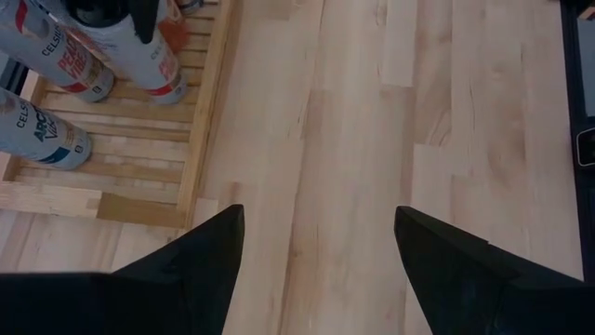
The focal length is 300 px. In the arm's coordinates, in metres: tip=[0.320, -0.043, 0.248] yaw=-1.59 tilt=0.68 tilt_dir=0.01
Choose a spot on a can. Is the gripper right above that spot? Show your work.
Can: at (40, 138)
Going straight down, the gripper lands at: (314, 257)
Gap right in the picture ~ -0.286 m
Gap up in the picture ~ 0.116 m
Picture right, in the arm's axes = (cos(yaw), sin(yaw)) = (cos(-1.59), sin(-1.59)) = (-0.019, -1.000)
Picture up, in the arm's axes = (-sin(yaw), cos(yaw)) = (1.000, -0.019)
Move = gap right * picture right + gap up * picture up = -0.286 * (-0.019, -1.000) + 0.116 * (1.000, -0.019) = (0.121, 0.284) m
Goal = tip + move = (0.320, -0.043) + (0.121, 0.284) = (0.441, 0.241) m
Distance to move = sqrt(0.121**2 + 0.284**2) = 0.309 m
Lined up (within 0.02 m)? 0.309 >= 0.02, so no
